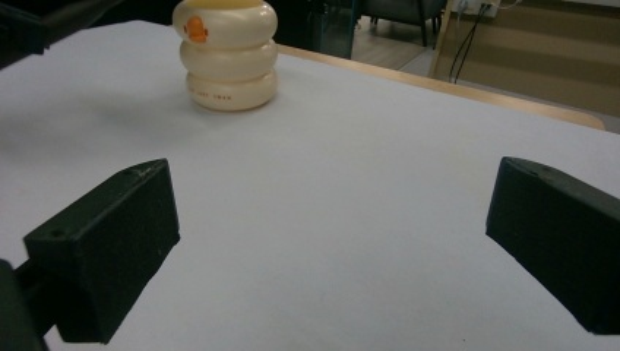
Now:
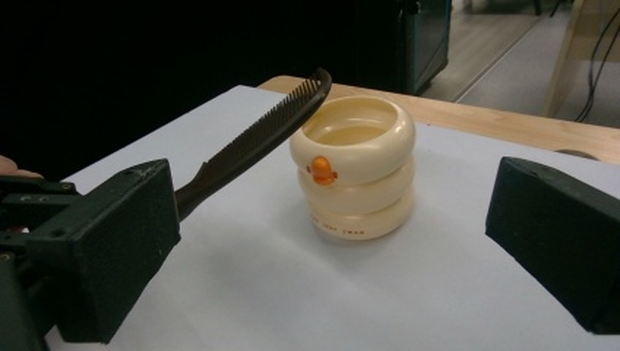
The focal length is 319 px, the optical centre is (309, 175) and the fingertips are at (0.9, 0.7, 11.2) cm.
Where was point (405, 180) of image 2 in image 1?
[269, 59]
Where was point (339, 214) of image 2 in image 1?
[211, 81]
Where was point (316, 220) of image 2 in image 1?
[192, 90]
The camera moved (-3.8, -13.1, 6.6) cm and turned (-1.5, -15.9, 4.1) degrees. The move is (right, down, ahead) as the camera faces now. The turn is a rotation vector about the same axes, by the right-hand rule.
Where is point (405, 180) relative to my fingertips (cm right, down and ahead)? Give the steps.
In image 1: (269, 59)
Lens distortion: small
Corrected for the turn = (269, 59) rotated by (1.5, 15.9, -4.1) degrees = (349, 49)
Disparity in y = 49 - 180 = -131 px
Pixels from centre = 49 - 175 = -126 px
Depth = (focal length × move down - pixels from centre × move ahead) / disparity = (319 × (-13.1) - (-126) × 6.6) / (-131) = (-4178.9 - (-831.6)) / (-131) = -3347.3 / (-131) = 25.6 cm
Right of the camera = (x - centre x) × depth / focal length = (405 - 309) × 25.6 / 319 = 7.7 cm
Down from the camera = (y - centre y) × depth / focal length = (180 - 175) × 25.6 / 319 = 0.4 cm
From the fingertips = (right, down, depth) - fingertips = (7.7, 0.4, 25.6) - (0.9, 0.7, 11.2) = (6.8, -0.3, 14.4) cm
If I closed now, would that point be between the fingertips? no
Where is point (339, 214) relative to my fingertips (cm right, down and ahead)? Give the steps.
In image 1: (211, 81)
Lens distortion: small
Corrected for the turn = (211, 81) rotated by (1.5, 15.9, -4.1) degrees = (296, 80)
Disparity in y = 80 - 214 = -134 px
Pixels from centre = 80 - 175 = -95 px
Depth = (focal length × move down - pixels from centre × move ahead) / disparity = (319 × (-13.1) - (-95) × 6.6) / (-134) = (-4178.9 - (-627)) / (-134) = -3551.9 / (-134) = 26.5 cm
Right of the camera = (x - centre x) × depth / focal length = (339 - 309) × 26.5 / 319 = 2.5 cm
Down from the camera = (y - centre y) × depth / focal length = (214 - 175) × 26.5 / 319 = 3.2 cm
From the fingertips = (right, down, depth) - fingertips = (2.5, 3.2, 26.5) - (0.9, 0.7, 11.2) = (1.6, 2.5, 15.3) cm
If I closed now, would that point be between the fingertips? no
